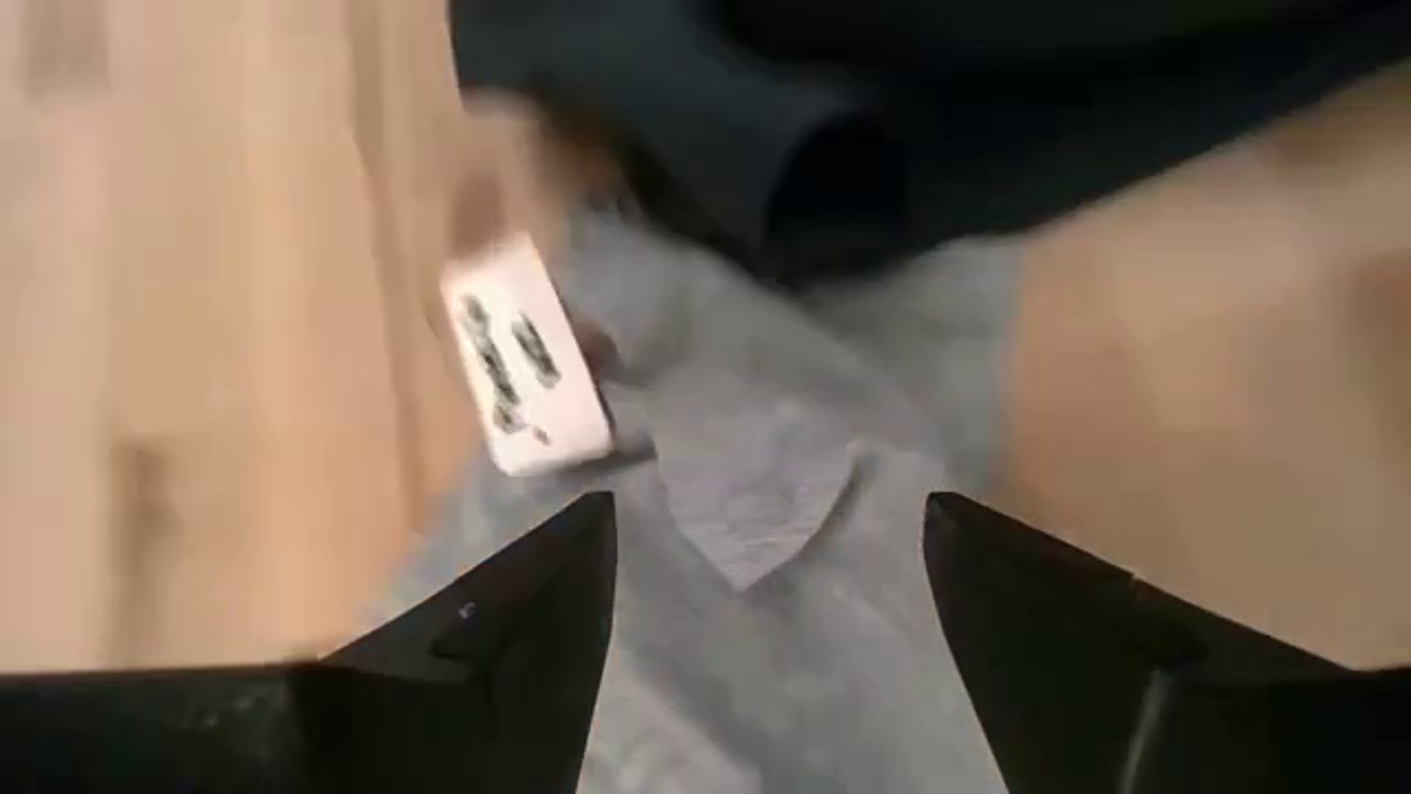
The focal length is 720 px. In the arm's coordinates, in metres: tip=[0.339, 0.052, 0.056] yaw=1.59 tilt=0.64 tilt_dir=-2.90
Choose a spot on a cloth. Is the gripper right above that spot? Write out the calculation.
Cloth: pixel (750, 464)
Going straight down, the gripper lands at: (801, 543)
Error right in the image ≈ -0.011 m
Error up in the image ≈ 0.017 m
Image right, in the arm's axes = (cos(yaw), sin(yaw)) = (cos(1.59), sin(1.59)) = (-0.019, 1.000)
Image up, in the arm's axes = (-sin(yaw), cos(yaw)) = (-1.000, -0.019)
Move = error right × image right + error up × image up = -0.011 × (-0.019, 1.000) + 0.017 × (-1.000, -0.019) = (-0.017, -0.011) m
New position = tip + move = (0.339, 0.052) + (-0.017, -0.011) = (0.322, 0.041) m
Length of the move = √((-0.017)² + (-0.011)²) = 0.02025 m
Lined up (within 0.02 m)? 0.02025 ≥ 0.02, so no
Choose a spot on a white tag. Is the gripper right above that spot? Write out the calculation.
White tag: pixel (523, 358)
Going straight down, the gripper lands at: (801, 543)
Error right in the image ≈ -0.066 m
Error up in the image ≈ 0.045 m
Image right, in the arm's axes = (cos(yaw), sin(yaw)) = (cos(1.59), sin(1.59)) = (-0.019, 1.000)
Image up, in the arm's axes = (-sin(yaw), cos(yaw)) = (-1.000, -0.019)
Move = error right × image right + error up × image up = -0.066 × (-0.019, 1.000) + 0.045 × (-1.000, -0.019) = (-0.044, -0.067) m
New position = tip + move = (0.339, 0.052) + (-0.044, -0.067) = (0.295, -0.015) m
Length of the move = √((-0.044)² + (-0.067)²) = 0.080 m
Lined up (within 0.02 m)? 0.080 ≥ 0.02, so no
